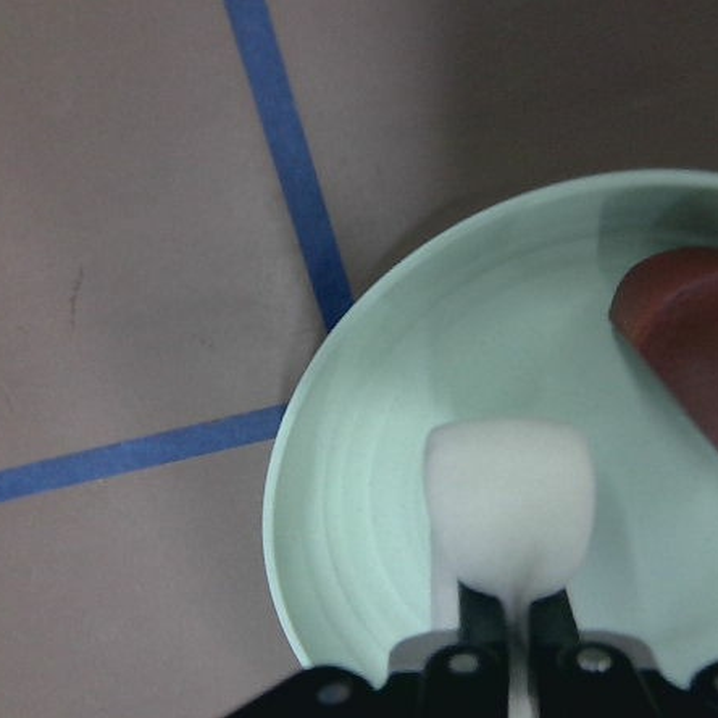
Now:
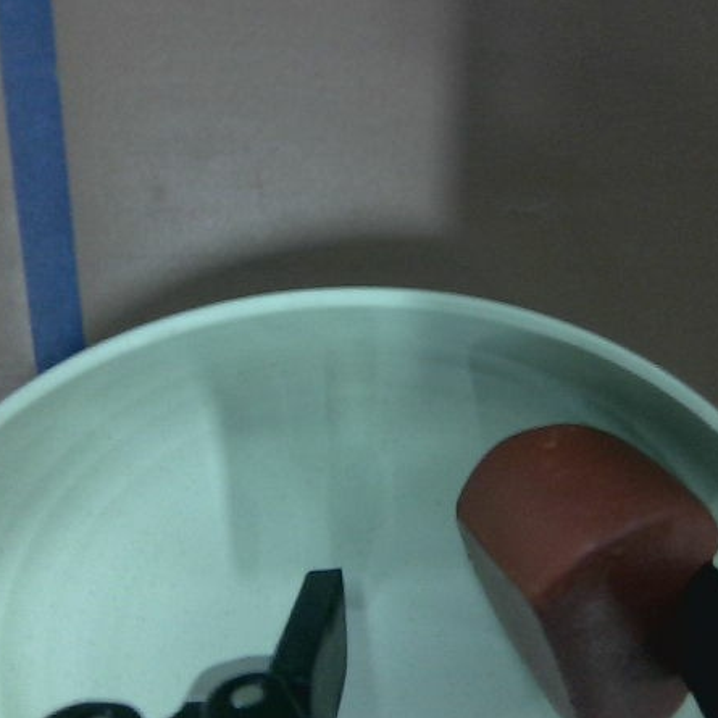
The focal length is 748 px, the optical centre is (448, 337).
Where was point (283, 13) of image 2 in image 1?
[436, 21]
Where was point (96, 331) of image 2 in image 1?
[357, 282]
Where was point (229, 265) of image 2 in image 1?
[437, 210]
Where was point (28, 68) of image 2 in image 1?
[276, 111]
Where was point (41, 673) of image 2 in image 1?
[375, 534]
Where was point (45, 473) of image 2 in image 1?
[356, 383]
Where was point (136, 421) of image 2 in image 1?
[406, 333]
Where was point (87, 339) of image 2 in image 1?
[353, 289]
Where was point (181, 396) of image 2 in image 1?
[432, 307]
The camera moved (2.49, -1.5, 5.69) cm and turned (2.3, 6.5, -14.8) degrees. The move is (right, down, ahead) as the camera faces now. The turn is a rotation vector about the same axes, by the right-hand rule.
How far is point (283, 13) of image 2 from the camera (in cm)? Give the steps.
In image 1: (436, 21)
Lens distortion: small
Corrected for the turn = (436, 21) rotated by (-2.3, -6.5, 14.8) degrees = (429, 51)
Parallax in x = 429 − 283 = 146 px
Pixels from centre = 429 − 448 = -19 px
Depth = (focal length × move right − pixels from centre × move ahead) / parallax = (748 × 2.49 − (-19) × 5.69) / 146 = (1862.52 − (-108.11)) / 146 = 1970.63 / 146 = 13.5 cm
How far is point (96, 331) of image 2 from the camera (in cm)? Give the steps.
In image 1: (357, 282)
Lens distortion: small
Corrected for the turn = (357, 282) rotated by (-2.3, -6.5, 14.8) degrees = (284, 278)
Parallax in x = 284 − 96 = 188 px
Pixels from centre = 284 − 448 = -164 px
Depth = (focal length × move right − pixels from centre × move ahead) / parallax = (748 × 2.49 − (-164) × 5.69) / 188 = (1862.52 − (-933.16)) / 188 = 2795.68 / 188 = 14.9 cm
